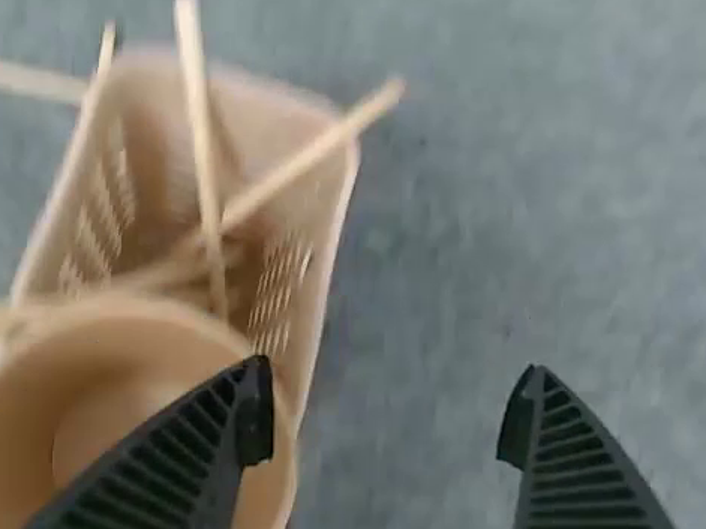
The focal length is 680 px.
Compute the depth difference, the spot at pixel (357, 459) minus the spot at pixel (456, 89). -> -6.2 centimeters
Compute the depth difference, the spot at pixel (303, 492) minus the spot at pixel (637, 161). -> -9.2 centimeters
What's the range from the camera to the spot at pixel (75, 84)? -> 35.1 centimeters
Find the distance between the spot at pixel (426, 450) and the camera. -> 35.0 centimeters
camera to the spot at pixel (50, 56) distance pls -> 35.3 centimeters
